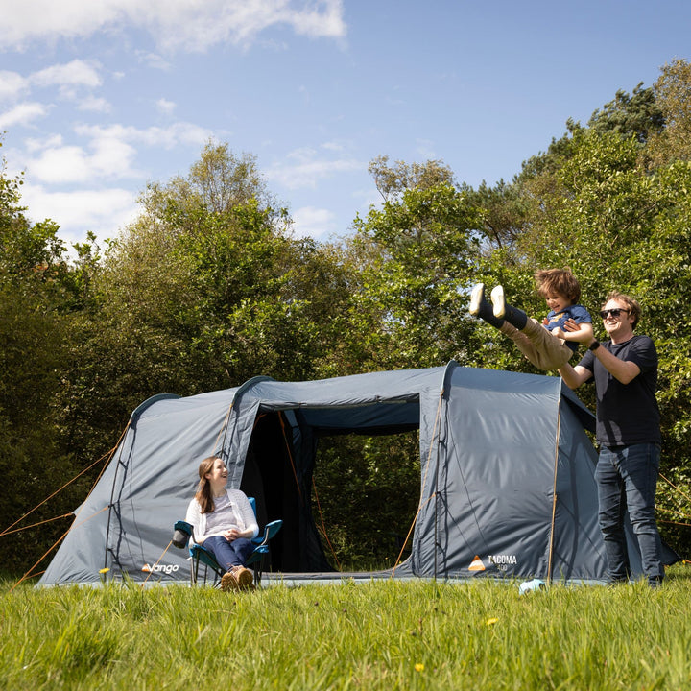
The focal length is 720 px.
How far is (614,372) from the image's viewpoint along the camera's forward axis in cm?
327

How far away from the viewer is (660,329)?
784 cm

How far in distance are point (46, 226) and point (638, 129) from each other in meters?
14.2

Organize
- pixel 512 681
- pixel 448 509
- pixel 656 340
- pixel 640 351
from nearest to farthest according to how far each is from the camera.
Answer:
pixel 512 681 → pixel 640 351 → pixel 448 509 → pixel 656 340

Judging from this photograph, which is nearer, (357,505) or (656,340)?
(656,340)

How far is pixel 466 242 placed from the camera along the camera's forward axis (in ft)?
33.0

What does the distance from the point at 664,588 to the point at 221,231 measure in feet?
30.2

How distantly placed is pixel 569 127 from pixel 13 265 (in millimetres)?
14956

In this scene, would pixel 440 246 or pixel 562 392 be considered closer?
pixel 562 392

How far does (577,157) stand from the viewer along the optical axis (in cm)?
1023

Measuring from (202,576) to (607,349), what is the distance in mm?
2938

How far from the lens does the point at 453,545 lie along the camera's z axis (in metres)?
4.47

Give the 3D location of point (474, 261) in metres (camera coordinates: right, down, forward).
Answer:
(1.73, -1.13, 9.63)

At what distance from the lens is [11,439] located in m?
7.39

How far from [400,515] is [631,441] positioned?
605 centimetres

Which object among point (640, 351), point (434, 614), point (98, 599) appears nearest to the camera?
point (434, 614)

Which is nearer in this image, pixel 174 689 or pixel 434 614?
pixel 174 689

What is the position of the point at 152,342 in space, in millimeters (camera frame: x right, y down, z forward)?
(-2540, -44, 9430)

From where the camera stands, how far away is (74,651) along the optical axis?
170 centimetres

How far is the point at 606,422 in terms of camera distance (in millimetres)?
3453

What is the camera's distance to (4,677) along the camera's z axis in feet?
4.85

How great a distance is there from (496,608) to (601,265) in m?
7.24

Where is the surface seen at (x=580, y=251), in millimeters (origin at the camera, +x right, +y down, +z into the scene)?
(3015, -1202, 9227)
